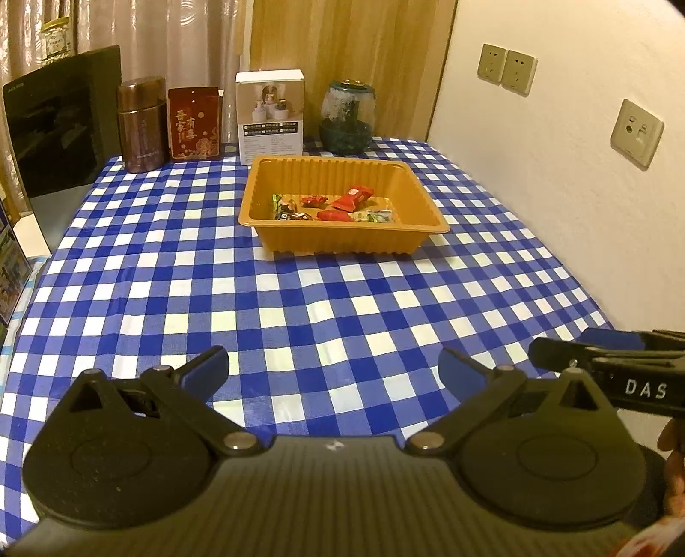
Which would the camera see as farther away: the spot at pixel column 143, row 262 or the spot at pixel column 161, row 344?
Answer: The spot at pixel column 143, row 262.
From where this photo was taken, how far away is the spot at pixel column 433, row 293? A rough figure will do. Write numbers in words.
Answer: Forty-one centimetres.
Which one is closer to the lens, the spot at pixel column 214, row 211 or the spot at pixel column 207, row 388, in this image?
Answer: The spot at pixel column 207, row 388.
